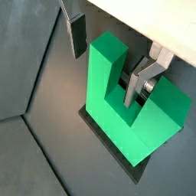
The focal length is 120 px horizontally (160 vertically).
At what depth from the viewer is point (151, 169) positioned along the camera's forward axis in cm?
18.9

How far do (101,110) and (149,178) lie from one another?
118mm

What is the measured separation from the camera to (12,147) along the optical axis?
296 millimetres

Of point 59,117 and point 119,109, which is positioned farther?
point 59,117

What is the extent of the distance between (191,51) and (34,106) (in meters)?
0.330

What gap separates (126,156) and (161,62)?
0.401 ft

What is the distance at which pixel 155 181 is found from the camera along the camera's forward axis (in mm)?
187

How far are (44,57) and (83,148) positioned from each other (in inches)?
7.42

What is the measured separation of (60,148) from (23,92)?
0.469 feet

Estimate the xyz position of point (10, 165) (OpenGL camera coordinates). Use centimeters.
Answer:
(-20.2, -12.0, -27.9)

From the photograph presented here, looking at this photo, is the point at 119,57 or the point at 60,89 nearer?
the point at 119,57

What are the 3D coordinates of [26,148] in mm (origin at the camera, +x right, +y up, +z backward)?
(-174, -96, -297)

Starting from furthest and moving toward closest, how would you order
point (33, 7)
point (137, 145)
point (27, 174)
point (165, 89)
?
point (27, 174)
point (33, 7)
point (137, 145)
point (165, 89)

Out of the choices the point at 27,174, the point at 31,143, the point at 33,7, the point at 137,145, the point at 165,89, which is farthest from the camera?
the point at 31,143

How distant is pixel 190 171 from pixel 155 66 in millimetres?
152

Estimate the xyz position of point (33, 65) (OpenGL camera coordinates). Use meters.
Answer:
(-0.148, 0.057, -0.280)

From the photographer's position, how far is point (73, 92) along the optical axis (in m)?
0.254

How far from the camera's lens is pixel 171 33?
56 millimetres

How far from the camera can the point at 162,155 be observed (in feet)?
0.596

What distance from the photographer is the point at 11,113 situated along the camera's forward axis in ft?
1.026

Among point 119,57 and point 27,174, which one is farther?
point 27,174

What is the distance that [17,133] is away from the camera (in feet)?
1.020

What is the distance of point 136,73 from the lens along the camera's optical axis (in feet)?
0.340
